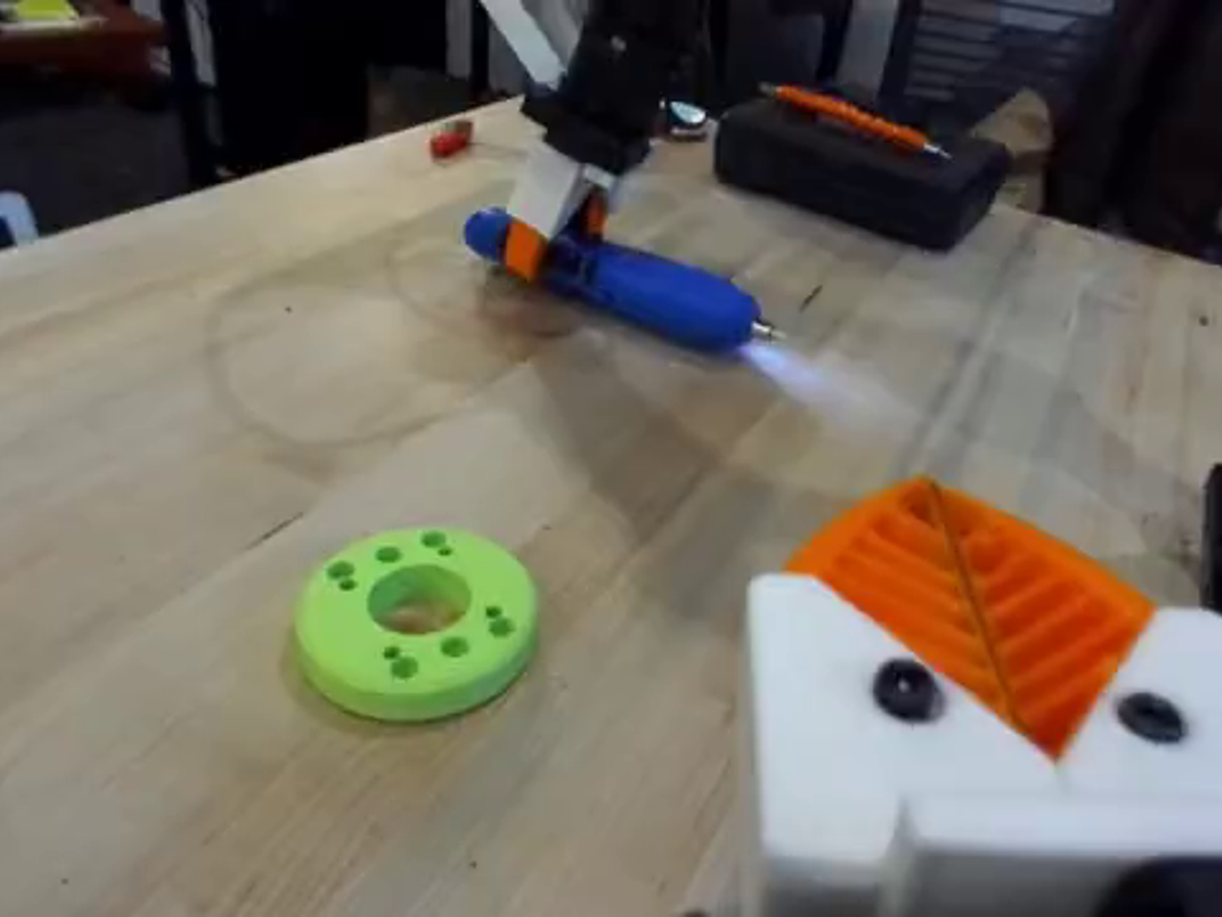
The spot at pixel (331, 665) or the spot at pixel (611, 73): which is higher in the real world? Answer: the spot at pixel (611, 73)
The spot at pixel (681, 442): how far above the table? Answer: 0.0 centimetres
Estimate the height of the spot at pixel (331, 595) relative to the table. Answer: 2.0 centimetres
